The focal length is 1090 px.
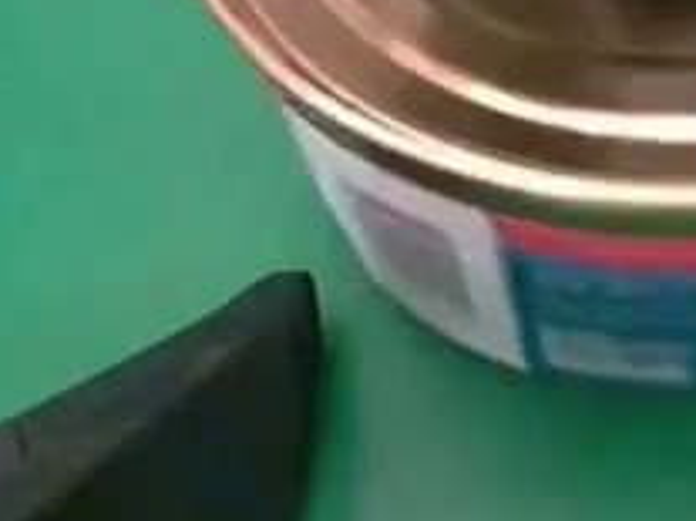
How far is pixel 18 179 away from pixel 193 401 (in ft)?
0.195

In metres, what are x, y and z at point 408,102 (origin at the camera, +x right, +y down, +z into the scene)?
(0.004, -0.011, 0.077)

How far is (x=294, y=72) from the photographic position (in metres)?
0.079

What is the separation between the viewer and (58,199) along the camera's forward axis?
133mm

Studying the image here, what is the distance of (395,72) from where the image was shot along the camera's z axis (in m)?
0.078

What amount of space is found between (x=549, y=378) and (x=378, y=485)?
20mm

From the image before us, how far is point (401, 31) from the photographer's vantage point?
7.9 centimetres

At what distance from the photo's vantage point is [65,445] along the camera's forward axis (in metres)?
0.078

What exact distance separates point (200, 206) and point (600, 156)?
6.5cm

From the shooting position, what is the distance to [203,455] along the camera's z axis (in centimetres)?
8.7

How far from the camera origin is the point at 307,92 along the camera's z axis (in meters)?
0.078

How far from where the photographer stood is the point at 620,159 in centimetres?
7.2

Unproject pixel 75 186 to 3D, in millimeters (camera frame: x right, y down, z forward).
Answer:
(-30, -9, 133)

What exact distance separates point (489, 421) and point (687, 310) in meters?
0.032

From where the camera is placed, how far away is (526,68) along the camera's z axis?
7.6 centimetres

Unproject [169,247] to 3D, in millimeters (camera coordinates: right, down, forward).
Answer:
(-19, -2, 127)
